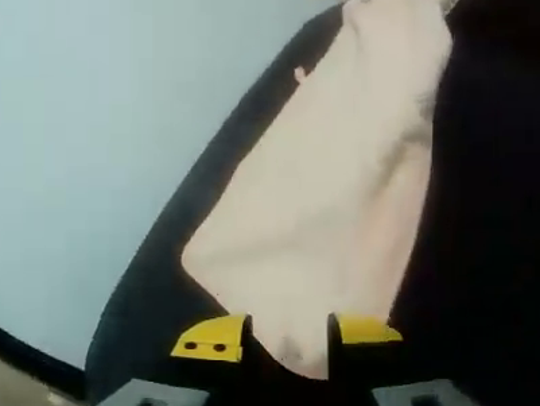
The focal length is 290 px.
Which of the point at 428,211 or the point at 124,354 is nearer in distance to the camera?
the point at 428,211

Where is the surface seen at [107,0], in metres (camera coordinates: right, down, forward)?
(-0.393, -0.459, 0.460)

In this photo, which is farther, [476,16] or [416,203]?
[476,16]

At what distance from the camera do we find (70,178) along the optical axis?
49.6cm

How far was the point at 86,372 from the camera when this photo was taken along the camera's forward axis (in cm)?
46.4

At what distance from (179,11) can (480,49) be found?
656 mm

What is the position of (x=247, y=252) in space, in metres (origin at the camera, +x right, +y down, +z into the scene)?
(-0.024, 0.052, 0.293)

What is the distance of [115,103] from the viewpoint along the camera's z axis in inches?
20.85

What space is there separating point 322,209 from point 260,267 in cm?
8.0

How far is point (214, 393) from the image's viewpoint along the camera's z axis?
65 millimetres

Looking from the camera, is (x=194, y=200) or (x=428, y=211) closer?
(x=428, y=211)

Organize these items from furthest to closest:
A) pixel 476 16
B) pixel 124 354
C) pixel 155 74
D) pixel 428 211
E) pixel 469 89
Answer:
pixel 155 74
pixel 124 354
pixel 476 16
pixel 469 89
pixel 428 211

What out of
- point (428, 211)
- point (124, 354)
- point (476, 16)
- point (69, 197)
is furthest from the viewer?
point (69, 197)

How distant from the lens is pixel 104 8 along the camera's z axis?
1.516 feet

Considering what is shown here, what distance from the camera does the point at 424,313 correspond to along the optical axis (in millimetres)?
138

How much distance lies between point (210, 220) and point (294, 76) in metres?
0.327

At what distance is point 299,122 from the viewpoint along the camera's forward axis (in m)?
0.374

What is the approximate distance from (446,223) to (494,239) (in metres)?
0.037

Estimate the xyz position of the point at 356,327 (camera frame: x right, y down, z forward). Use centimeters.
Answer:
(3.1, 4.6, 9.6)

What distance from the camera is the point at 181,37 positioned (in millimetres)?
586

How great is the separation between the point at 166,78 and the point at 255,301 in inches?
21.80

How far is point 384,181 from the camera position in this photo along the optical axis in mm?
217

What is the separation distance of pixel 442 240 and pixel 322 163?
15.7 cm
